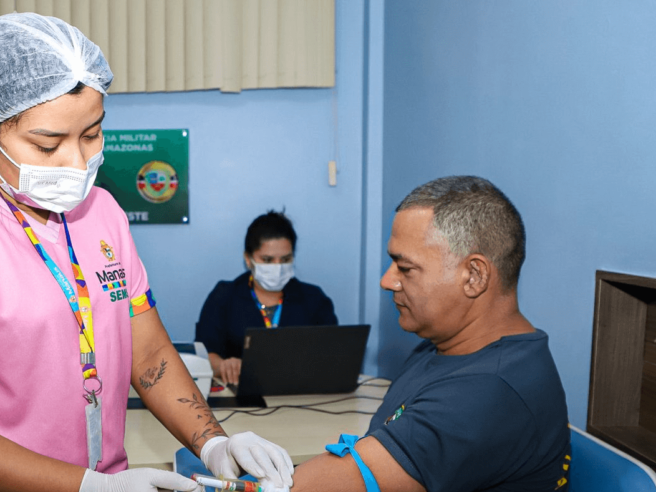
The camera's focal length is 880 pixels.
(1) The vacutainer blood tube is how far from the camera? Spell it out.
Solution: Four feet.
(2) Check whether the distance from the camera to the white face mask seen at (51, 184) is below 6 feet.
Solution: Yes.
(3) Say the depth of the laptop computer. Spell it out.
Solution: Seven feet.
(4) closer one? point (516, 390) / point (567, 36)
Solution: Point (516, 390).
(5) How far is it from the white face mask seen at (51, 184) over to the laptop computer seen at (299, 363)? Spell it out.
Solution: Four feet.
